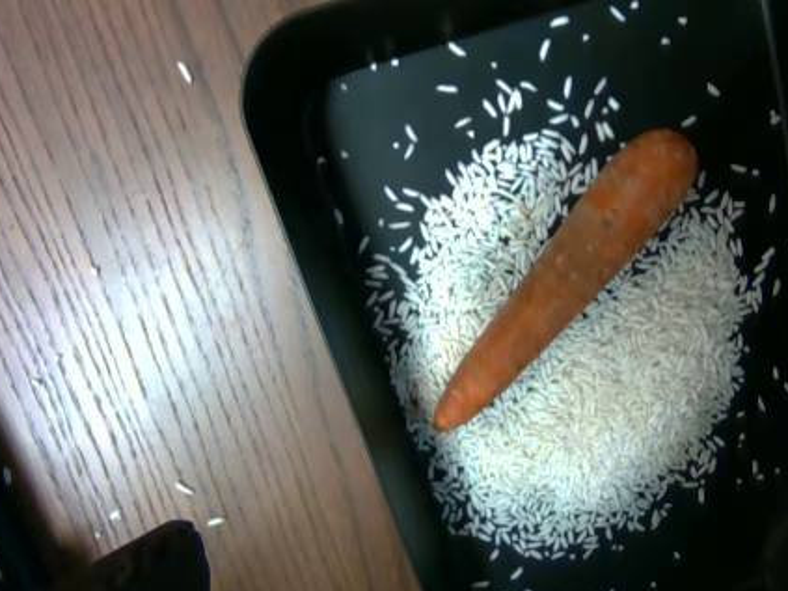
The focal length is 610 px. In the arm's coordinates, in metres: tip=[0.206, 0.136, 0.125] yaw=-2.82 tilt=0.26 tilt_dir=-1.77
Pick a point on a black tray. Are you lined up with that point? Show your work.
Black tray: at (302, 224)
Spot straight below the gripper: (433, 344)
Error right in the picture ≈ -0.042 m
Error up in the picture ≈ 0.045 m
Picture right, in the arm's axes = (cos(yaw), sin(yaw)) = (cos(-2.82), sin(-2.82)) = (-0.949, -0.316)
Picture up, in the arm's axes = (-sin(yaw), cos(yaw)) = (0.316, -0.949)
Move = error right * picture right + error up * picture up = -0.042 * (-0.949, -0.316) + 0.045 * (0.316, -0.949) = (0.054, -0.029) m
Target = tip + move = (0.206, 0.136) + (0.054, -0.029) = (0.260, 0.107) m
Distance to move = sqrt(0.054^2 + (-0.029)^2) = 0.061 m
Lined up (within 0.02 m)? 0.061 >= 0.02, so no
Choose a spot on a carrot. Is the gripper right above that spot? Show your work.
Carrot: at (572, 271)
Spot straight below the gripper: (433, 344)
Error right in the picture ≈ 0.045 m
Error up in the picture ≈ 0.029 m
Picture right, in the arm's axes = (cos(yaw), sin(yaw)) = (cos(-2.82), sin(-2.82)) = (-0.949, -0.316)
Picture up, in the arm's axes = (-sin(yaw), cos(yaw)) = (0.316, -0.949)
Move = error right * picture right + error up * picture up = 0.045 * (-0.949, -0.316) + 0.029 * (0.316, -0.949) = (-0.034, -0.042) m
Target = tip + move = (0.206, 0.136) + (-0.034, -0.042) = (0.172, 0.094) m
Distance to move = sqrt((-0.034)^2 + (-0.042)^2) = 0.054 m
Lined up (within 0.02 m)? 0.054 >= 0.02, so no
